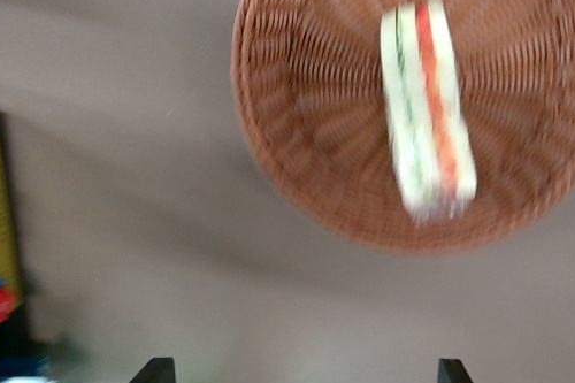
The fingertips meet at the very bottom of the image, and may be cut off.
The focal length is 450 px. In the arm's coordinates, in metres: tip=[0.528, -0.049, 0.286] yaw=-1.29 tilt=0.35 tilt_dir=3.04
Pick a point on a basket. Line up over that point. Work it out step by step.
Basket: pixel (541, 12)
Where the gripper would land: (367, 137)
Gap right in the image: about 0.132 m
Gap up in the image: about 0.104 m
Image right, in the arm's axes = (cos(yaw), sin(yaw)) = (cos(-1.29), sin(-1.29)) = (0.277, -0.961)
Image up, in the arm's axes = (-sin(yaw), cos(yaw)) = (0.961, 0.277)
Move = gap right * image right + gap up * image up = 0.132 * (0.277, -0.961) + 0.104 * (0.961, 0.277) = (0.137, -0.098) m
New position = tip + move = (0.528, -0.049) + (0.137, -0.098) = (0.665, -0.147) m
Distance to move = sqrt(0.137^2 + (-0.098)^2) = 0.168 m
Already lined up (within 0.02 m)? 0.168 >= 0.02, so no
